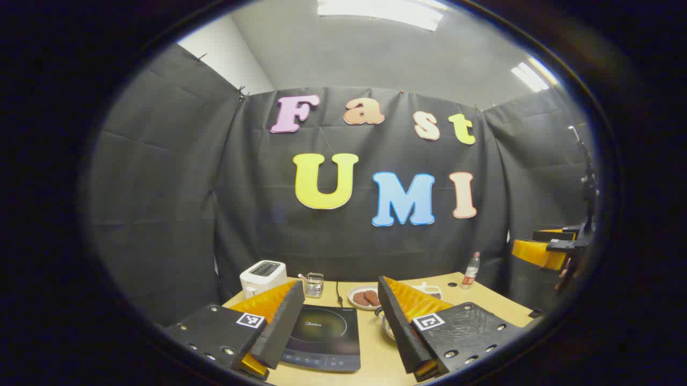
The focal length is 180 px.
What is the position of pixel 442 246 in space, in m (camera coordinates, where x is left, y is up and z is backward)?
(-0.623, -0.356, -0.899)

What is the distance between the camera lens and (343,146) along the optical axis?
0.939 m

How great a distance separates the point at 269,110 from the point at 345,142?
1.998ft

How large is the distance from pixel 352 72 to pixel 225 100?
189.4 cm

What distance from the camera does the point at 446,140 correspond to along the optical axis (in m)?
0.948

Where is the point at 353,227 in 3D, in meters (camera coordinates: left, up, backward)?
(-0.061, -0.186, -0.908)

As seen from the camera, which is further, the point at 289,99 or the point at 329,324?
the point at 289,99

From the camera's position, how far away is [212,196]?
870mm

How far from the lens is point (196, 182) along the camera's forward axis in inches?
28.27

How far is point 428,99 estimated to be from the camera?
0.972 metres

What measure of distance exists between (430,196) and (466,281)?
1.998ft

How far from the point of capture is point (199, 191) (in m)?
0.742

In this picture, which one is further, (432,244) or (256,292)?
(432,244)

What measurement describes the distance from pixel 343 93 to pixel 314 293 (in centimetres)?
133.7

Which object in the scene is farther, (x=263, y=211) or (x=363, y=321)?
(x=263, y=211)

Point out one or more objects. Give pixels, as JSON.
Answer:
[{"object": "induction cooktop", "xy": [324, 336]}]

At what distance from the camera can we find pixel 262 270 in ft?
1.832

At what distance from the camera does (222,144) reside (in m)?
0.929
